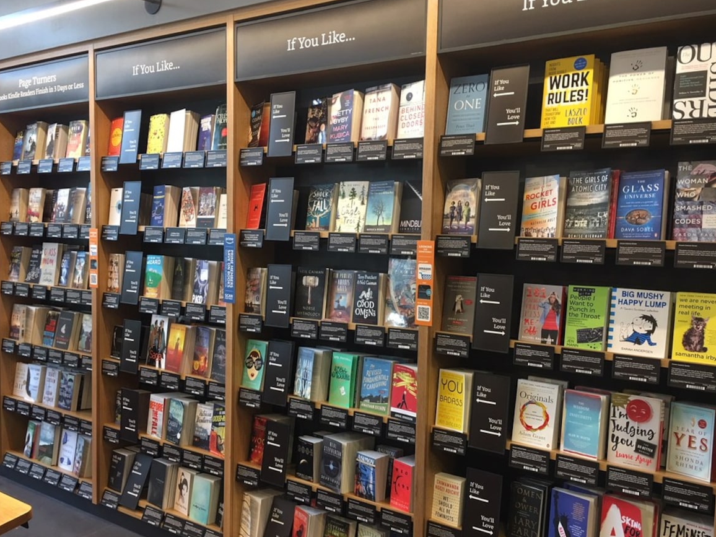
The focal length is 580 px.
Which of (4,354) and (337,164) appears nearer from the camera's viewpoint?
(337,164)

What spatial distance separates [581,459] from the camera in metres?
2.30

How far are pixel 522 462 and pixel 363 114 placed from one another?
1.76 meters

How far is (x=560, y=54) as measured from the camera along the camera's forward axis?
253 centimetres

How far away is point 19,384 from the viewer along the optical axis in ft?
14.2

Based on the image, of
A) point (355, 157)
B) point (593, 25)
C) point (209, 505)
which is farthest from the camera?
point (209, 505)

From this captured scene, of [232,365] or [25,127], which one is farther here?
[25,127]

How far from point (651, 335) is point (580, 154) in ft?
2.79

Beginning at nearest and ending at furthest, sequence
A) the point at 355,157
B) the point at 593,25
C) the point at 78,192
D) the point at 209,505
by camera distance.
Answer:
the point at 593,25 < the point at 355,157 < the point at 209,505 < the point at 78,192

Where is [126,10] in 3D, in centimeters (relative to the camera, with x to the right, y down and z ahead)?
(-154, -172, 385)

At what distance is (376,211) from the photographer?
283 centimetres

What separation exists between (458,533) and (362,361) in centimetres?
89

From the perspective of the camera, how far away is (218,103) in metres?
3.61

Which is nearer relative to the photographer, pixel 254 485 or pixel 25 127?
pixel 254 485

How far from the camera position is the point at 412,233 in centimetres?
277

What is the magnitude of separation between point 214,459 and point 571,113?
255 centimetres

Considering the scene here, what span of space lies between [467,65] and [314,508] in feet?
7.66

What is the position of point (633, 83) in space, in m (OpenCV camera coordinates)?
(1.06, -0.71, 2.24)

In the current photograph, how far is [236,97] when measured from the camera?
310 cm

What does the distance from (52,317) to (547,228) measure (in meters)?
3.46

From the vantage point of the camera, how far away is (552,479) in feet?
8.69

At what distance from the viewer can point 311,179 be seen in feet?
10.8

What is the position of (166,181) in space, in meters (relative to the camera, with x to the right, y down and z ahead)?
(-1.28, -0.59, 3.89)
